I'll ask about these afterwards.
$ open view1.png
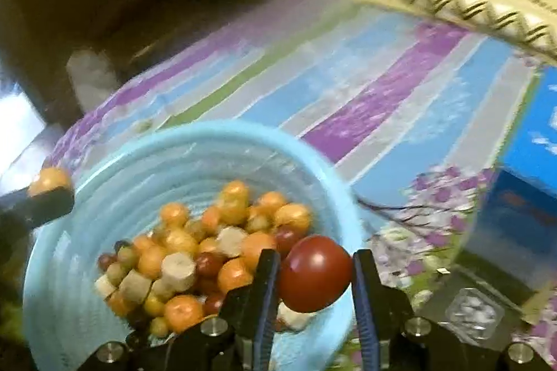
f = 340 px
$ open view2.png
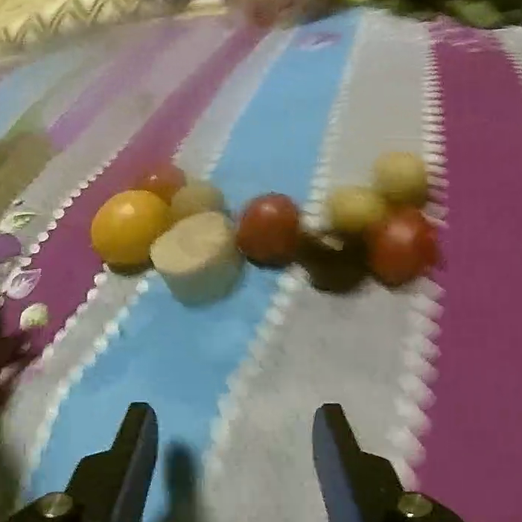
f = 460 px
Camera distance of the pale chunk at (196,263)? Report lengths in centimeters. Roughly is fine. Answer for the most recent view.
The pale chunk at (196,263) sits about 17 centimetres away.

